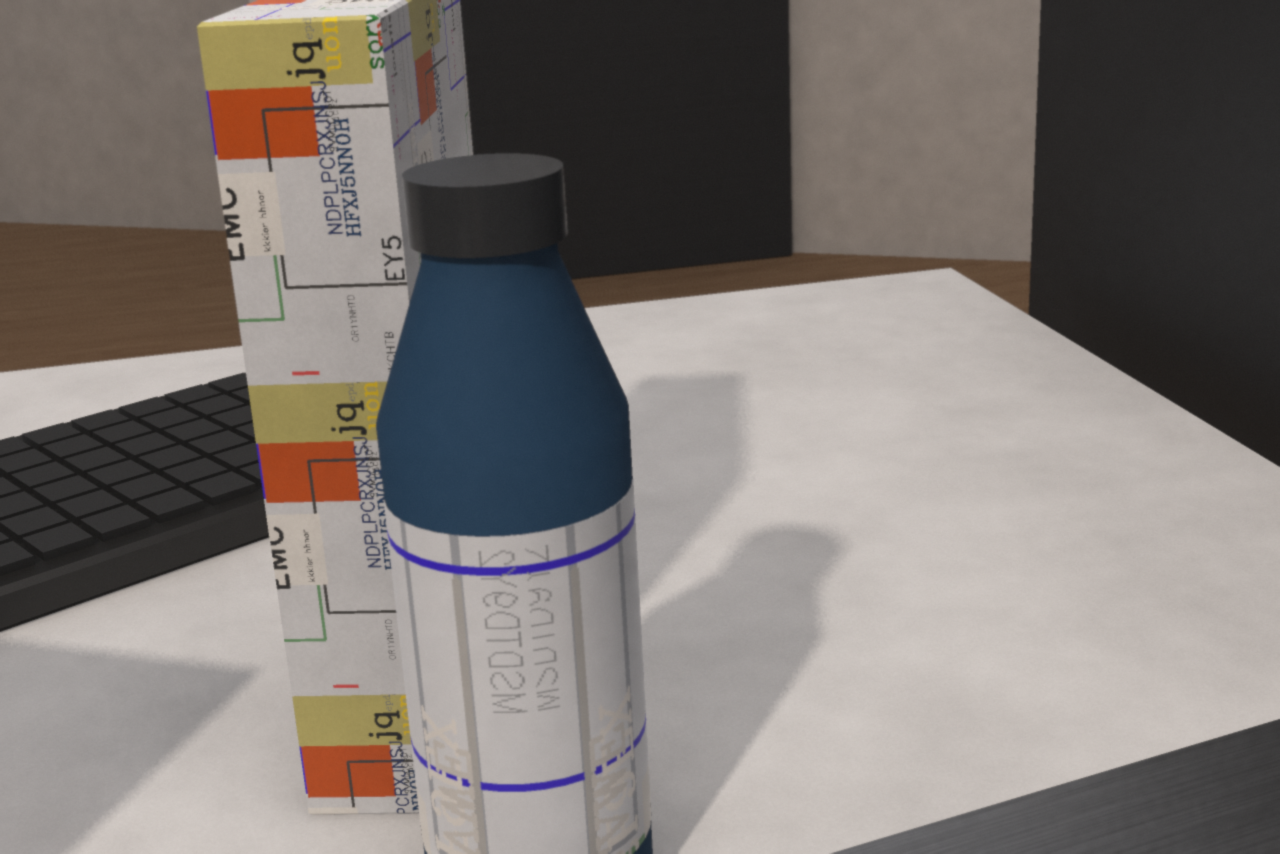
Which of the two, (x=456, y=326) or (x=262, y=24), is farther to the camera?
(x=262, y=24)

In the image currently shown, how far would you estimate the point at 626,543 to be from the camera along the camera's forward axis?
31.5cm

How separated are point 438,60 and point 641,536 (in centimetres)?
19.6

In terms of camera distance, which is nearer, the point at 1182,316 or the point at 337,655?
the point at 337,655

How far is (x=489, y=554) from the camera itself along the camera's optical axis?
29.9 cm

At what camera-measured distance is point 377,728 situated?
37.1 cm

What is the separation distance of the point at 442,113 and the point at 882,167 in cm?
315.3

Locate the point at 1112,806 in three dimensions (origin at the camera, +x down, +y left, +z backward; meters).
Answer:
(0.083, -0.103, -0.348)

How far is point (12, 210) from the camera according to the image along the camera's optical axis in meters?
4.246

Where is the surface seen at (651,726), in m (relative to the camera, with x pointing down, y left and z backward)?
(0.077, -0.003, -0.411)

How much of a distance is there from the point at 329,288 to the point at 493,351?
5.8 centimetres

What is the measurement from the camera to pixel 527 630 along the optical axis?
0.999ft

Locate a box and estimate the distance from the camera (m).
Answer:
(331,334), 0.337 m

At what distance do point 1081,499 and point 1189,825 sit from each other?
0.203m

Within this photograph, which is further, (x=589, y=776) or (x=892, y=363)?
(x=892, y=363)

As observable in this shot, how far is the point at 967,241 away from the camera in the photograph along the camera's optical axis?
11.278 ft

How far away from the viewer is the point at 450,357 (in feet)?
0.963

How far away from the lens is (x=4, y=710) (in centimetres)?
43.5
